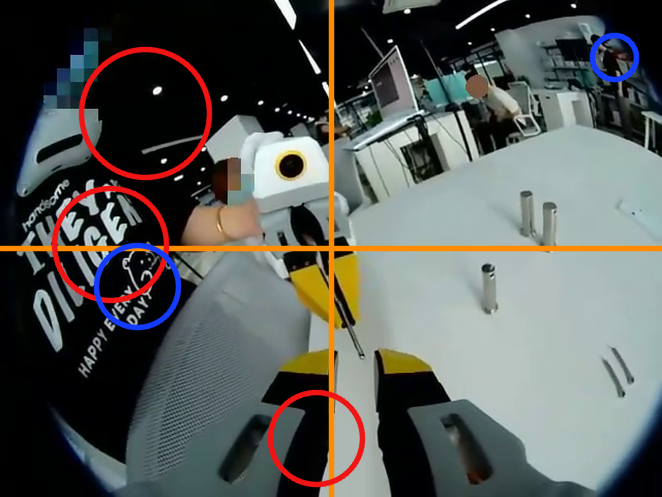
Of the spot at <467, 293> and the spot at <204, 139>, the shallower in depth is the spot at <467, 293>.
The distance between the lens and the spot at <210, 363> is 7.6 inches.
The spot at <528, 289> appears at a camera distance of 7.1 inches.
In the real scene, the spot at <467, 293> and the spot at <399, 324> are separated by 3.5 inches, point to point.
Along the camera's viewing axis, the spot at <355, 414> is 6.9 inches out.
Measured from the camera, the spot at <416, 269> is 12.1 inches away.
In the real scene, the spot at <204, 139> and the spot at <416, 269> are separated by 196.3 inches, point to point.
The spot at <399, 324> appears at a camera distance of 9.7 inches.
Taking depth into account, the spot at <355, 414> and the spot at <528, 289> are 9.0 inches apart.
